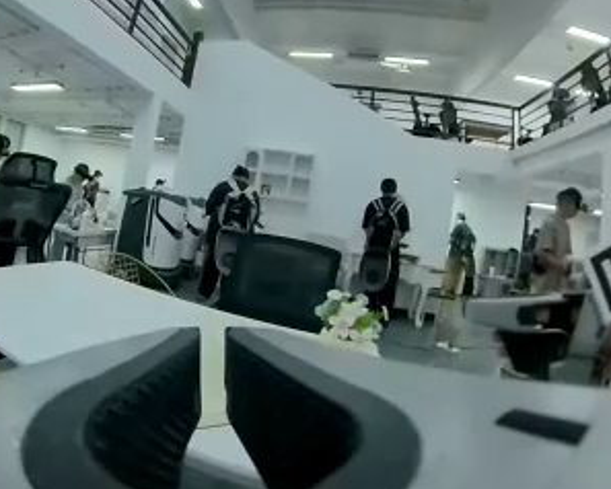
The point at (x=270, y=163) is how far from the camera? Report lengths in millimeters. around 4131 millimeters
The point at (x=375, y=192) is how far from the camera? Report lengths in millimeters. around 4170 millimeters
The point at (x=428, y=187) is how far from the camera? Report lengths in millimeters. around 4230 millimeters
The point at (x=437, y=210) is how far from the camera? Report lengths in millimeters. around 4251 millimeters
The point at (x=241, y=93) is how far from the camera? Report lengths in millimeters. around 4150 millimeters
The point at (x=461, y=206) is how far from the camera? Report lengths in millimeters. around 6454 millimeters
